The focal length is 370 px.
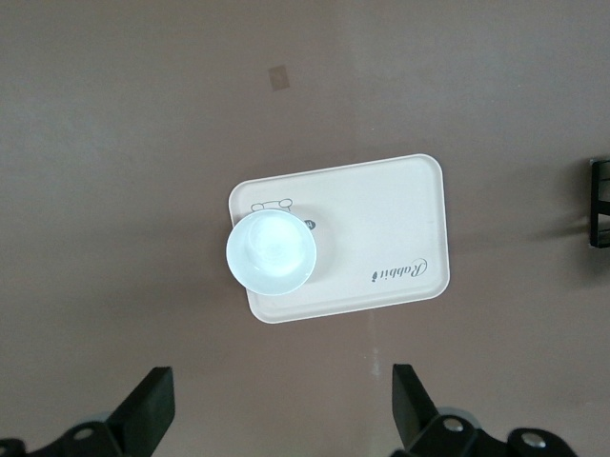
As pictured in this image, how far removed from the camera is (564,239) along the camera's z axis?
0.558 m

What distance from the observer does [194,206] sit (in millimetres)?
530

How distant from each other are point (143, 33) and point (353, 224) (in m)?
0.380

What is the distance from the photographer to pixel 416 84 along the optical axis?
19.76 inches

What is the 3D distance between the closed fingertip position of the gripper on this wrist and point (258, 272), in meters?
0.368

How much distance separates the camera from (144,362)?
1.909 ft

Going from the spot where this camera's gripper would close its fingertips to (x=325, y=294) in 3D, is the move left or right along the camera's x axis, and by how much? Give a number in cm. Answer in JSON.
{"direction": "right", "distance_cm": 3.7}

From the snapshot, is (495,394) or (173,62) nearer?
(173,62)

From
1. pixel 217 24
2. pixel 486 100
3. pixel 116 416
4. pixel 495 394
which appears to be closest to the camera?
pixel 116 416

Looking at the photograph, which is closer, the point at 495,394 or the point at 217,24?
the point at 217,24

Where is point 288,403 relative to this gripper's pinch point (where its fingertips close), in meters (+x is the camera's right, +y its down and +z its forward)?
(-0.022, 0.219, 0.442)

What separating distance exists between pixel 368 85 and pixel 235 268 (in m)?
0.307

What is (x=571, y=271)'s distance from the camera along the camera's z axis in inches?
22.45

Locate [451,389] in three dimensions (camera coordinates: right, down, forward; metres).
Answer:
(0.238, 0.262, 0.610)

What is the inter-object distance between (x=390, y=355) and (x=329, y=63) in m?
0.449

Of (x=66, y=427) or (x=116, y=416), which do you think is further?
(x=66, y=427)

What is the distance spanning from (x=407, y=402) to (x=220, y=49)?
49.1 cm

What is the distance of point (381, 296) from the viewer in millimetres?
568

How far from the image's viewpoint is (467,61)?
497 mm

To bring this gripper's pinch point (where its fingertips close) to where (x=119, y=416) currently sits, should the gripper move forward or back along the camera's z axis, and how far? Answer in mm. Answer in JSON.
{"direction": "back", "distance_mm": 49}

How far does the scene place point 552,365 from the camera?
0.605 metres

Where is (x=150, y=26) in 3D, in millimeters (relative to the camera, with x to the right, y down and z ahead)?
(-205, -269, 476)

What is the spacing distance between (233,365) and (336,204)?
12.00 inches

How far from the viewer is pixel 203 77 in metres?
0.492

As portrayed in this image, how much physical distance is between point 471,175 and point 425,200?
7.5 centimetres

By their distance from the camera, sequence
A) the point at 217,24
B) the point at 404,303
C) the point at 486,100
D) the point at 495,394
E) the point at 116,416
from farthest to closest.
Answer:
the point at 495,394 → the point at 404,303 → the point at 486,100 → the point at 217,24 → the point at 116,416

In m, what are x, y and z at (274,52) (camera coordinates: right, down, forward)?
(-0.044, -0.239, 0.488)
